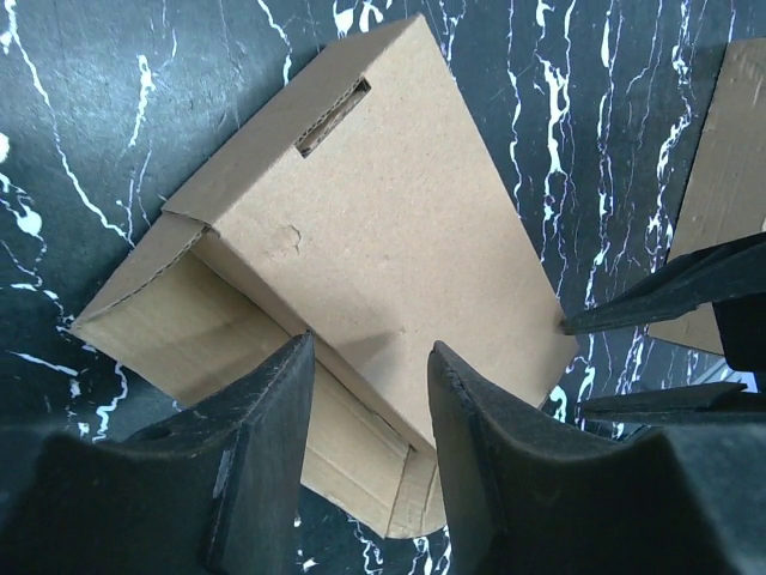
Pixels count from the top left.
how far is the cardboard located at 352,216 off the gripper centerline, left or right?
left 0.2 inches
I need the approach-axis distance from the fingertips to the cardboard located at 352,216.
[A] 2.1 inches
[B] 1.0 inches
[B] 1.0 inches
